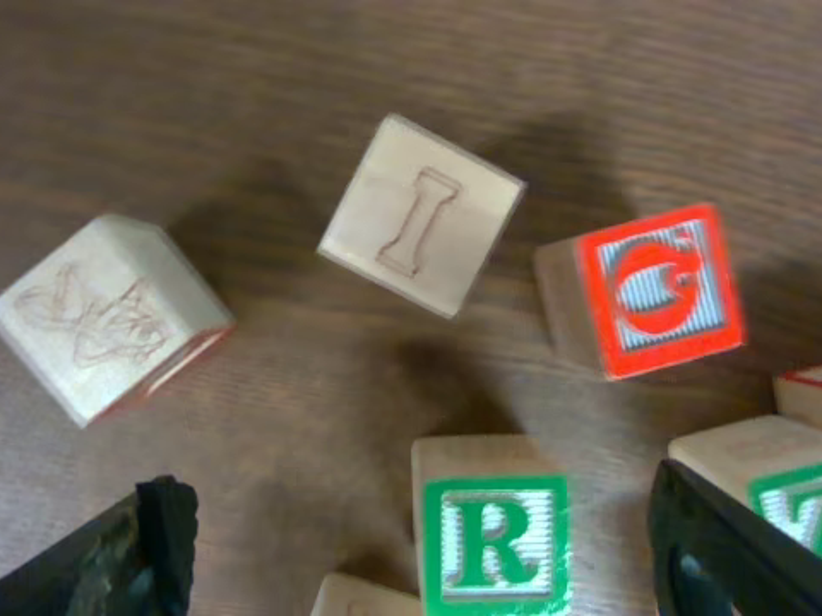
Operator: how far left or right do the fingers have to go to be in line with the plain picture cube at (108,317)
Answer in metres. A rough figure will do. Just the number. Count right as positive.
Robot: -0.06
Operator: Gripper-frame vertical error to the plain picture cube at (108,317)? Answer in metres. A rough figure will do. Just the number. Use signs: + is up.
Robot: 0.02
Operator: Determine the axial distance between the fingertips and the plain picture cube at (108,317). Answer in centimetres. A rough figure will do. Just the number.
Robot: 3
